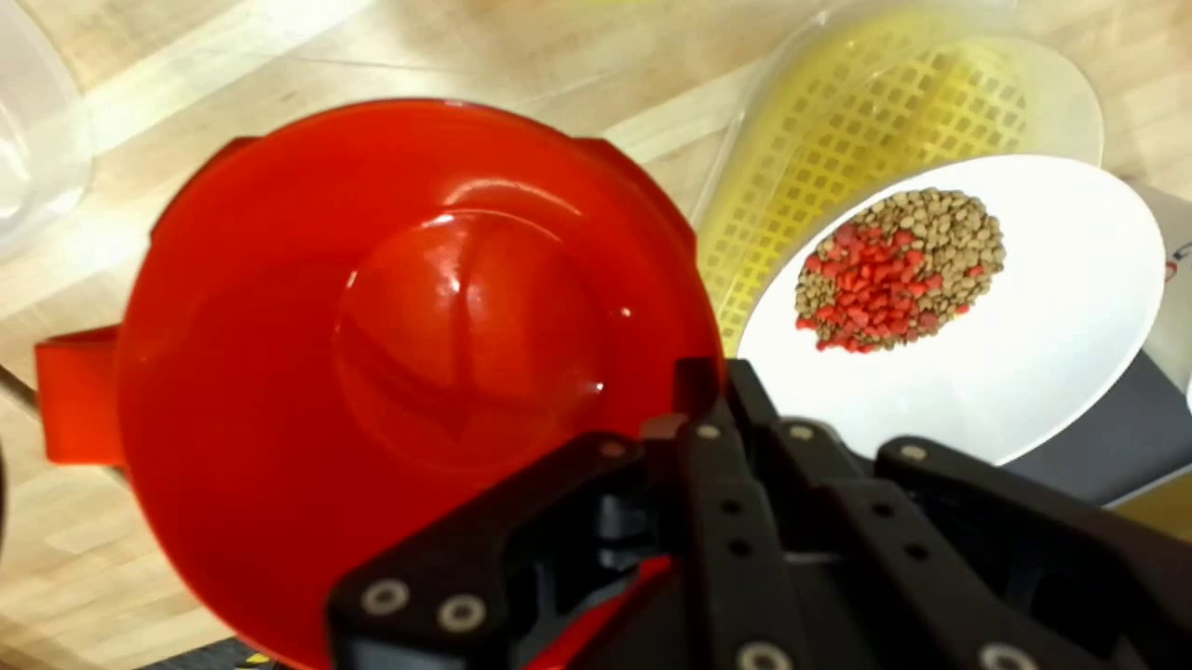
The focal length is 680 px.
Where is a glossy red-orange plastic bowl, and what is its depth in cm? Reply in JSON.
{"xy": [420, 308], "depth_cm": 21.0}
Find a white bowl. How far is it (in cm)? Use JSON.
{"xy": [982, 389], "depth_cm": 34.4}
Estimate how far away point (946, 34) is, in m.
0.336
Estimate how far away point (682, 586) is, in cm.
9.1
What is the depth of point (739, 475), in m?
0.108
